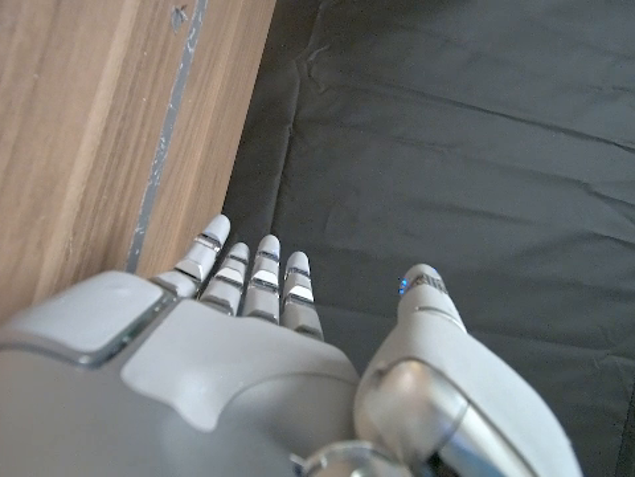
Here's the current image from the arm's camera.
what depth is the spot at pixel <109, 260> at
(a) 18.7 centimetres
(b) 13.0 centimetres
(a)
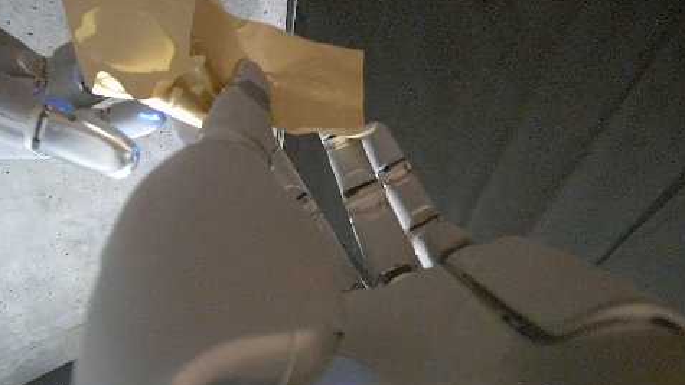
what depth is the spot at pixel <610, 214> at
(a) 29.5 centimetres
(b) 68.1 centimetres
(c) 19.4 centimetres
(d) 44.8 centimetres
(d)
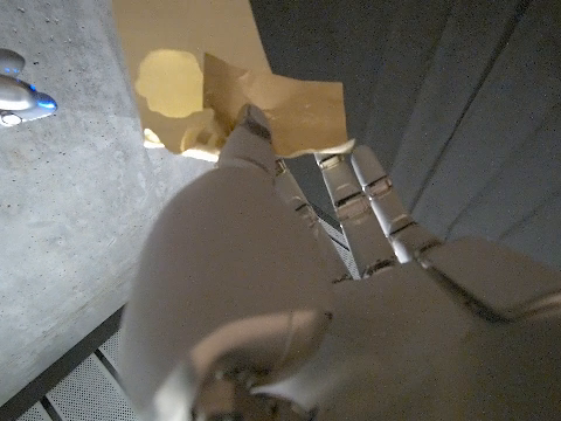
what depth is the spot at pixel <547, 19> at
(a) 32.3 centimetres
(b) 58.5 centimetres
(a)
